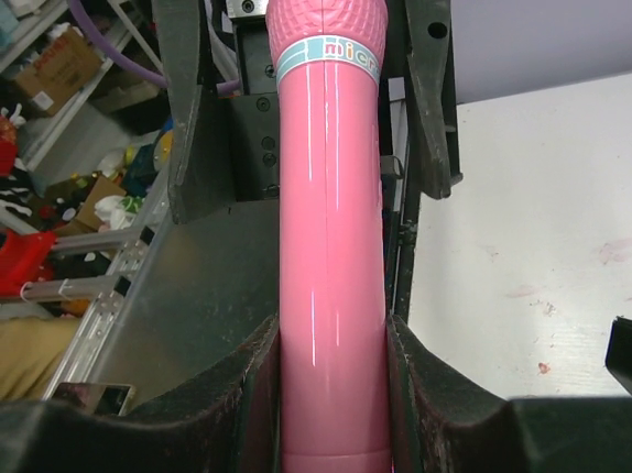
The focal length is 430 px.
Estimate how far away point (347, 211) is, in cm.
12.8
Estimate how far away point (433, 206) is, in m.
0.653
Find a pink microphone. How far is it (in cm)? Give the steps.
Pixel: (326, 43)
Opposite edges: (279, 264), (382, 262)
Apparent size = sqrt((382 - 279)^2 + (264 - 262)^2) = 103 px
Physical size ≈ 3.1 cm
Distance from the camera = focal length * physical size / apparent size = 430 * 3.1 / 103 = 12.9 cm
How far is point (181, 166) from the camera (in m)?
0.148
